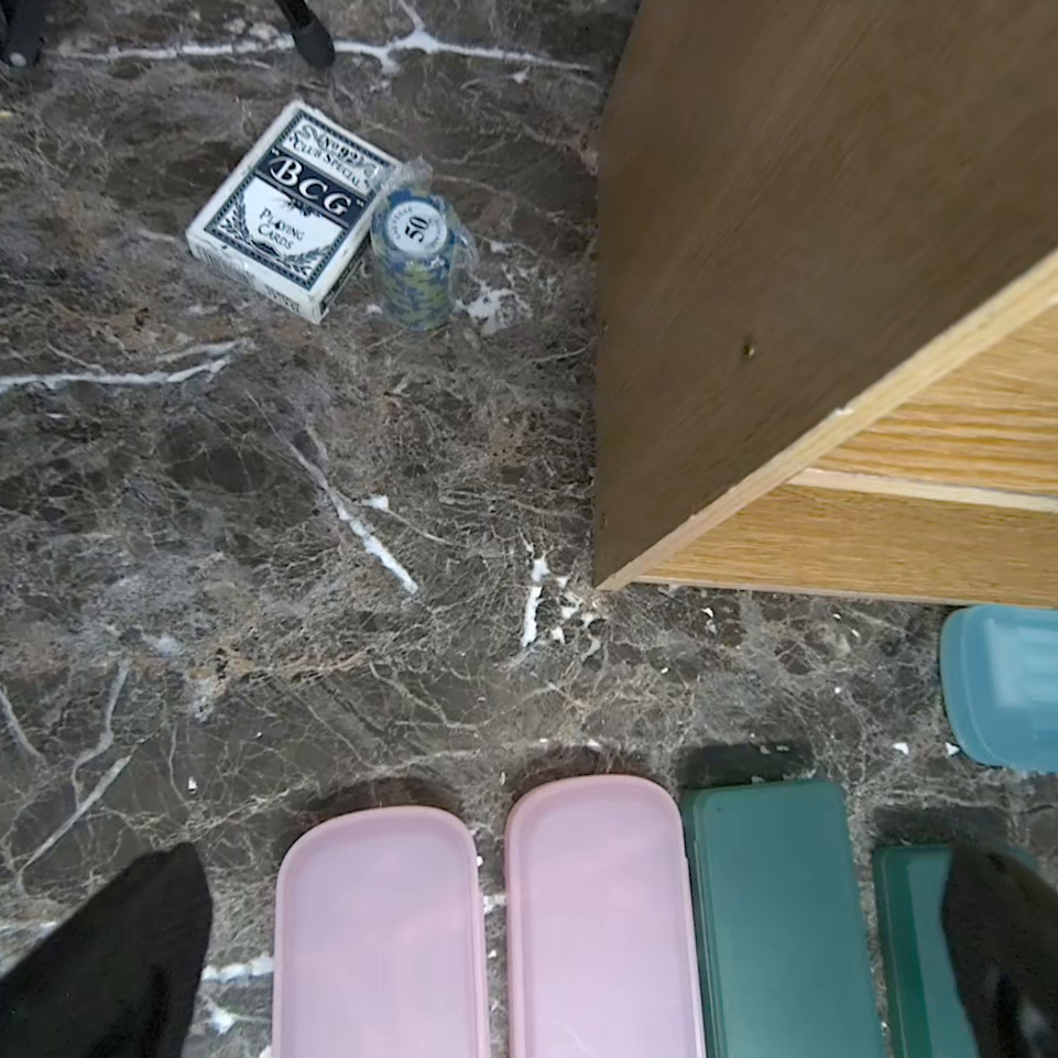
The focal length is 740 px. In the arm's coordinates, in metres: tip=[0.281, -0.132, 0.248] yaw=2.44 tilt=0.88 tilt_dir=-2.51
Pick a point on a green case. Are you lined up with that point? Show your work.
Green case: pixel (773, 864)
Spot straight below the gripper: (439, 818)
Offset right in the image ≈ 0.137 m
Offset up in the image ≈ -0.018 m
Image right, in the arm's axes = (cos(yaw), sin(yaw)) = (cos(2.44), sin(2.44)) = (-0.764, 0.645)
Image up, in the arm's axes = (-sin(yaw), cos(yaw)) = (-0.645, -0.764)
Move = offset right × image right + offset up × image up = 0.137 × (-0.764, 0.645) + (-0.018) × (-0.645, -0.764) = (-0.093, 0.102) m
Goal = tip + move = (0.281, -0.132) + (-0.093, 0.102) = (0.188, -0.030) m
Length of the move = √((-0.093)² + 0.102²) = 0.138 m
Lined up (within 0.02 m)? 0.138 ≥ 0.02, so no
